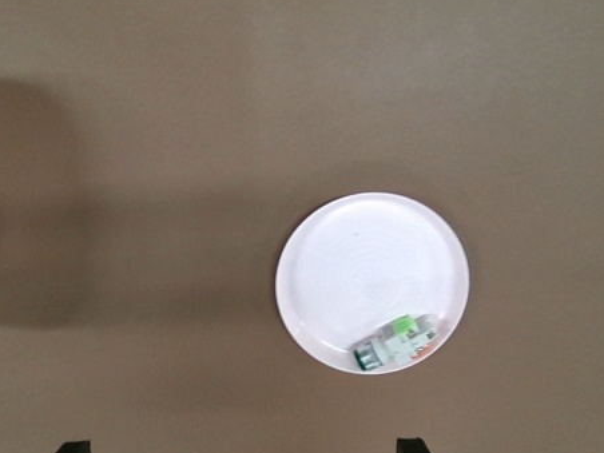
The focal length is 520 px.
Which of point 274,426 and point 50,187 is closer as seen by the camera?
point 50,187

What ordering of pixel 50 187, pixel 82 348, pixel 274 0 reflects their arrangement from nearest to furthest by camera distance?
pixel 274 0
pixel 50 187
pixel 82 348

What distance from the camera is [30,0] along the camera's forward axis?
0.479m

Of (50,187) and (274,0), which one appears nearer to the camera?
(274,0)

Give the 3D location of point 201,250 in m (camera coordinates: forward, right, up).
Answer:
(0.521, -0.103, -0.025)

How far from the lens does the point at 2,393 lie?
0.559 meters

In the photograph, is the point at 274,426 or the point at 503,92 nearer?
the point at 503,92

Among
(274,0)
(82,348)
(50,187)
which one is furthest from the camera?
(82,348)

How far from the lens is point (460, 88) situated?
0.484 m

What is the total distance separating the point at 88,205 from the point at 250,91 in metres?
0.198

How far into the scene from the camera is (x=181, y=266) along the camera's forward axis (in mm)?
525

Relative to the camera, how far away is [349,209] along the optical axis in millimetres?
504

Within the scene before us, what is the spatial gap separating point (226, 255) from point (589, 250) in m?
0.354

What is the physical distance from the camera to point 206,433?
560 millimetres

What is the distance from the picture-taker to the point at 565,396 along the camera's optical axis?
0.538 meters

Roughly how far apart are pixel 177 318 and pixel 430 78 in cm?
34.3

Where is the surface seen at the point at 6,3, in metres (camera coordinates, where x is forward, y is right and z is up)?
(0.480, -0.276, 0.208)

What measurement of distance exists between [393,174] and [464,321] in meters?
0.167

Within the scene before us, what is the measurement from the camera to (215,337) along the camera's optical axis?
1.765 ft

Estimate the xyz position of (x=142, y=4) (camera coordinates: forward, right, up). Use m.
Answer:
(0.477, -0.146, 0.202)

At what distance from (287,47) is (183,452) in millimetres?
444

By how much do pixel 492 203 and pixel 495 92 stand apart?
101 millimetres

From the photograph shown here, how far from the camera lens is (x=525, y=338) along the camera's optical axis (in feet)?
1.731
